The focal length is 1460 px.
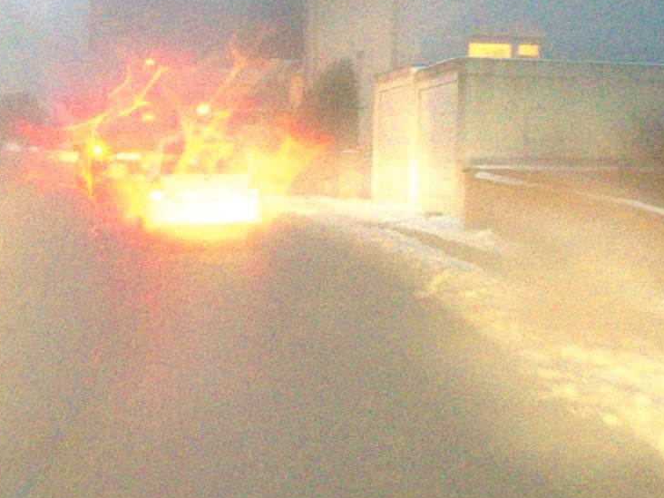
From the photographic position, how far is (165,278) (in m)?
15.0

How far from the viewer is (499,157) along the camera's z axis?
2321 cm

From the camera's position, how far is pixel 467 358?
9.90m

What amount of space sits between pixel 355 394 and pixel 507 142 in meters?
15.0

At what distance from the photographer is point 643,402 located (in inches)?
313

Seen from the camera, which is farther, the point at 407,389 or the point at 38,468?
the point at 407,389

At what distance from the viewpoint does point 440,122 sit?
24.6m

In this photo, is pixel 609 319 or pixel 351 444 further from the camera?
pixel 609 319

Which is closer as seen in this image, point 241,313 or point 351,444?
point 351,444

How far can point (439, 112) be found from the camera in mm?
24504

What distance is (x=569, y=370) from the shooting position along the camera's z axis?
9.20 metres

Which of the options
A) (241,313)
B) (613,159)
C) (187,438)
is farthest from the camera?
(613,159)

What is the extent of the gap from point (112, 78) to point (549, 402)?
68601 millimetres

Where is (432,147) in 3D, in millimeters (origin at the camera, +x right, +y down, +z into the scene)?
(1724, -1668, 25140)

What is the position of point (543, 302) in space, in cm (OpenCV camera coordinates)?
(169, 41, 1176)

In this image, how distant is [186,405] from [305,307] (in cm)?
463

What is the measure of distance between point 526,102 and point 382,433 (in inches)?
639

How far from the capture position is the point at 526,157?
2333 cm

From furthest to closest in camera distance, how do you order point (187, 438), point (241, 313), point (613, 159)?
point (613, 159), point (241, 313), point (187, 438)

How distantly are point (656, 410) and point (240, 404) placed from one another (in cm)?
228

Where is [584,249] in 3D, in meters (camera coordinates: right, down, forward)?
(2.67, 0.00, 15.46)

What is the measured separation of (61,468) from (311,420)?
144 cm

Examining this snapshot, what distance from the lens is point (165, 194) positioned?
18612 mm
